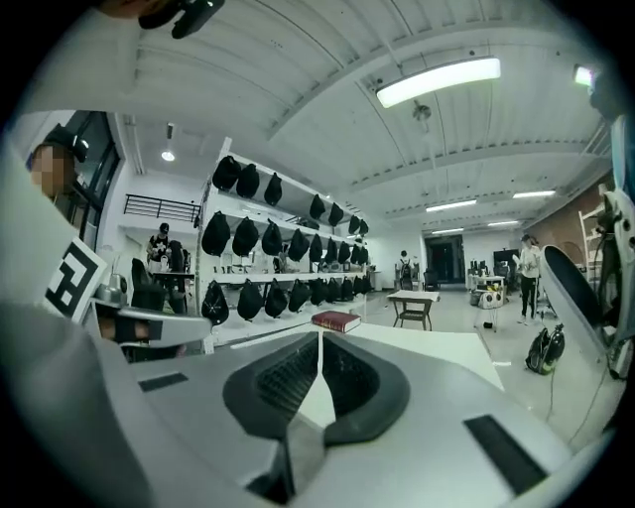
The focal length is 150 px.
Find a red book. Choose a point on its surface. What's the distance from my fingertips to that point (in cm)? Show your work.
Where the fingertips would meet: at (311, 326), depth ≈ 10.7 cm
Red book: at (336, 320), depth ≈ 68.3 cm
Forward = object depth - fingertip depth = 68.3 - 10.7 = 57.6 cm
Right of the fingertips ≈ 8.3 cm
Down from the fingertips ≈ 25.9 cm
Total distance = √(forward² + right² + down²) = √(57.6² + 8.3² + 25.9²) = 63.7 cm
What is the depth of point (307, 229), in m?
1.314
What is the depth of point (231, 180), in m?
0.797
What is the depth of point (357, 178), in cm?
276.3
